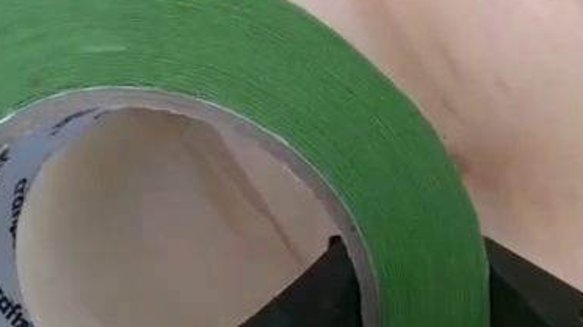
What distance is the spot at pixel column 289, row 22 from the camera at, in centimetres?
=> 7.9 centimetres
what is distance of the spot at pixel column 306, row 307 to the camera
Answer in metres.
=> 0.072 metres
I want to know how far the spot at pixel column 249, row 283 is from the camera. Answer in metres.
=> 0.136 metres
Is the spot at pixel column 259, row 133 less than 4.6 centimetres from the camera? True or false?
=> false
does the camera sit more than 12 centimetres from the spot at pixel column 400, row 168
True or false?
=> false
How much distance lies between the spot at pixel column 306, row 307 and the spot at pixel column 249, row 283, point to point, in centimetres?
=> 6.5 centimetres
